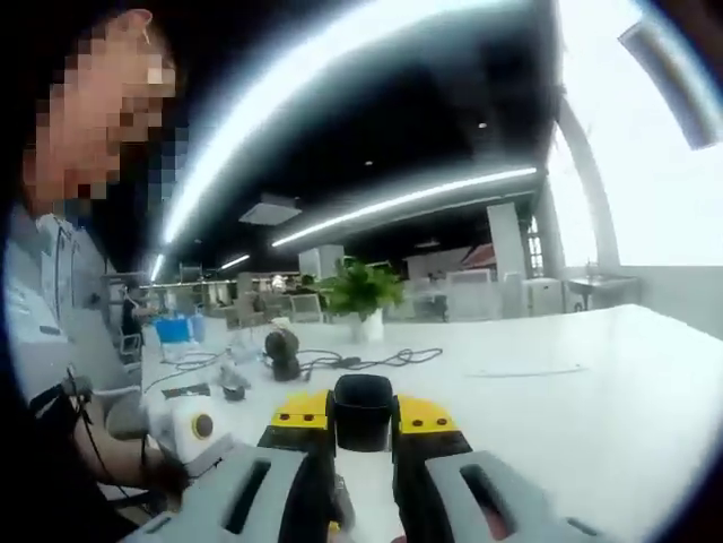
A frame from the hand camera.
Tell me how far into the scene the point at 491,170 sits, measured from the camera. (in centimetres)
305.2 centimetres

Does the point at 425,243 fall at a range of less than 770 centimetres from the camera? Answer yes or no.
Yes

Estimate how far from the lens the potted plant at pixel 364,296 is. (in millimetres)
892 millimetres

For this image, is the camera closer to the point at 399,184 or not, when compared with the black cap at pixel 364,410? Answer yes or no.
No

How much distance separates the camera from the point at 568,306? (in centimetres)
171.2 centimetres

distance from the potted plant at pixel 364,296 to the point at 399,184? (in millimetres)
3050 millimetres

